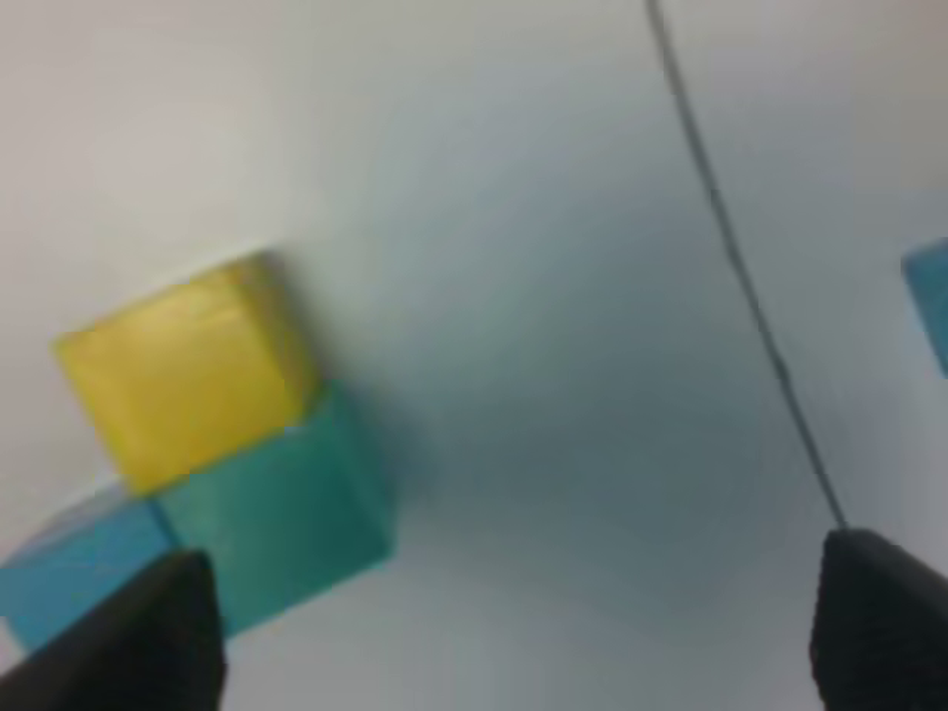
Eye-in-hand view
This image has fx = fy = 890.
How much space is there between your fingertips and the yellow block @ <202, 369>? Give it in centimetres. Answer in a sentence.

The yellow block @ <202, 369> is located 10.1 centimeters from the end effector's fingertips.

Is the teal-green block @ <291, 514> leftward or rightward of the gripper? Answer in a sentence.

For alignment with the teal-green block @ <291, 514>, the direction of travel is left.

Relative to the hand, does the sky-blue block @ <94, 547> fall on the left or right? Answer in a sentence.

In the photo, the sky-blue block @ <94, 547> is found to the left of the gripper.

